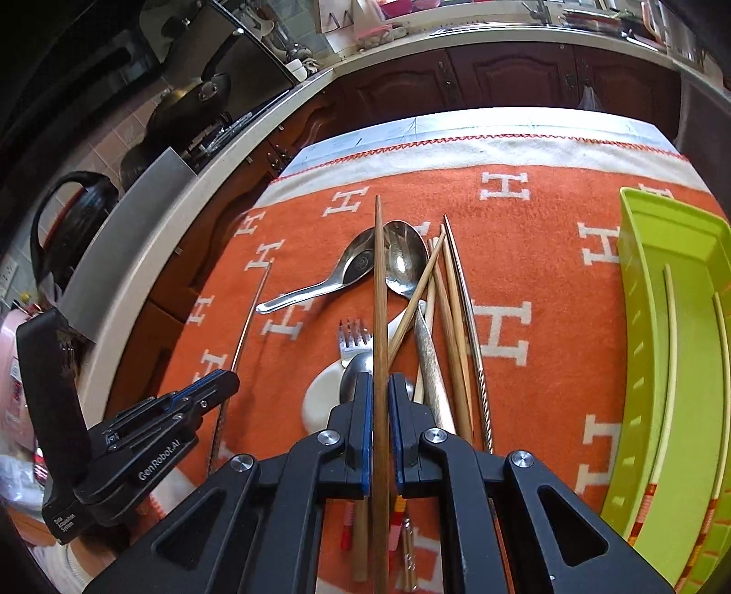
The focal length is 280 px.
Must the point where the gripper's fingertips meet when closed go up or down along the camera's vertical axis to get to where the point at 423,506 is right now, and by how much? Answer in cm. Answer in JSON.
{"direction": "down", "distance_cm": 7.2}

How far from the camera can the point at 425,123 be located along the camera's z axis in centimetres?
35.6

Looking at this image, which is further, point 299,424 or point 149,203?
point 149,203

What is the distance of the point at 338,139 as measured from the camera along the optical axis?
44.3 centimetres

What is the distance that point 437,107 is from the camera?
0.67 m

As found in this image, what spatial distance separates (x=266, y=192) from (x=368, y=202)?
0.24 meters

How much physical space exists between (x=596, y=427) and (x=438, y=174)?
267mm

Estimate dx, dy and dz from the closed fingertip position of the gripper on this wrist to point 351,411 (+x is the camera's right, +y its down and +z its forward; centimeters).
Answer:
(-1.0, -0.2, -3.6)

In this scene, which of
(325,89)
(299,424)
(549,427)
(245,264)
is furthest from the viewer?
(325,89)

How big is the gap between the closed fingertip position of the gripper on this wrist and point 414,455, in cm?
5.5

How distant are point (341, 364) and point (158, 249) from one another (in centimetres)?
36.3

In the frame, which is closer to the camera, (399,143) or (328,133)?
(399,143)

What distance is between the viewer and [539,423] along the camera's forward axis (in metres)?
0.13

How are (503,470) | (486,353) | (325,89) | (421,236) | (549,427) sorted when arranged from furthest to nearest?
(325,89)
(421,236)
(486,353)
(549,427)
(503,470)

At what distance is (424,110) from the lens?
694 millimetres

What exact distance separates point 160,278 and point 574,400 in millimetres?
509

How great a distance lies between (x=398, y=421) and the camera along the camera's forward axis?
0.09 metres

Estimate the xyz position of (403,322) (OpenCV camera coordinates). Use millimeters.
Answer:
(17, 6, 180)

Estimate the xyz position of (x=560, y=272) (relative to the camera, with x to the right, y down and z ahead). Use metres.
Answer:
(0.128, -0.028, 0.165)

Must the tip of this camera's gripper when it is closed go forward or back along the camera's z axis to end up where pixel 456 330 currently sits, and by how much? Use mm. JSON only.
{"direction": "forward", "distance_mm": 42}

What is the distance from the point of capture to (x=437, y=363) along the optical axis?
0.17 meters

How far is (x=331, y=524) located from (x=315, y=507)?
12.0 centimetres

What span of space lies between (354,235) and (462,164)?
141 mm

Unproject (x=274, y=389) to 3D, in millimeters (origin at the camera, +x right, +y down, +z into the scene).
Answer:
(-83, 62, 209)

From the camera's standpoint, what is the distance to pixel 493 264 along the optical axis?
0.624ft

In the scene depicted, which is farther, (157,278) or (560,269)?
(157,278)

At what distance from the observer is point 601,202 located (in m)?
0.17
